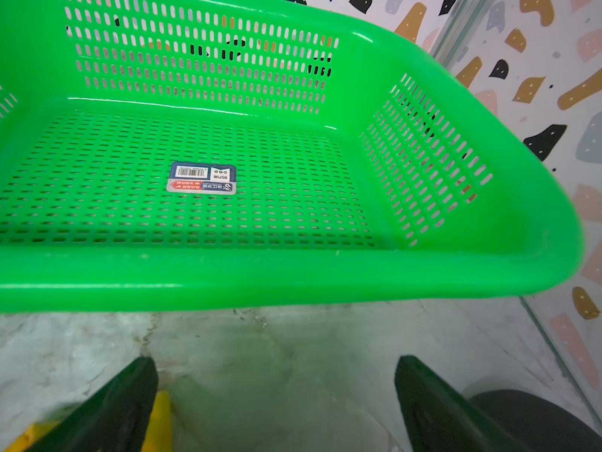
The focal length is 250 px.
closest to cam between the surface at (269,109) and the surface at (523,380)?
surface at (523,380)
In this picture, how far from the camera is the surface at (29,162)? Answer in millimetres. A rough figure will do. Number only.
176
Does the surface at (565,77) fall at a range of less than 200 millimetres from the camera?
No.
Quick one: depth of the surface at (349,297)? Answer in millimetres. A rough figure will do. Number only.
84
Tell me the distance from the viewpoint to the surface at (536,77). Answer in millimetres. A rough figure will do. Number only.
308
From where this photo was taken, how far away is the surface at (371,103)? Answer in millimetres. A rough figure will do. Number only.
269
